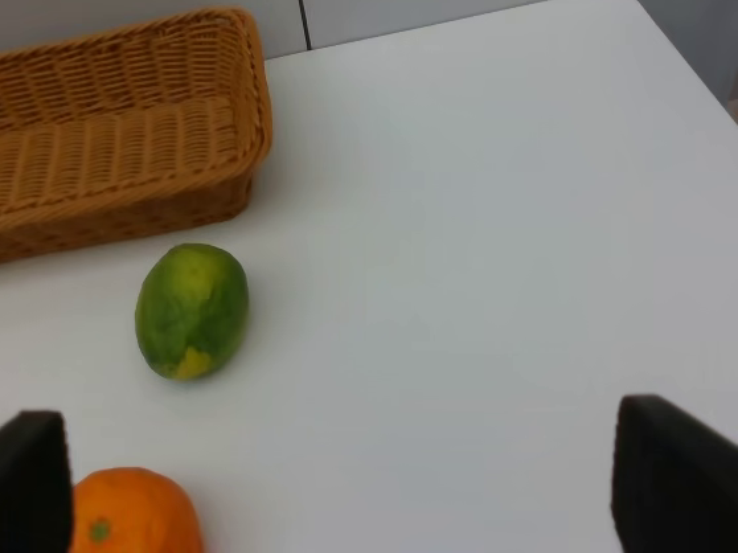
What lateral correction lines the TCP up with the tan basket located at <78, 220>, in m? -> left: 0.156
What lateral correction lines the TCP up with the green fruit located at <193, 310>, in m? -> left: 0.069
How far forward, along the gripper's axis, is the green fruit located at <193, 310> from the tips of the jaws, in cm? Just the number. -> 29.0
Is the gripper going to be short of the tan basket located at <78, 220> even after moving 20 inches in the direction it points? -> No
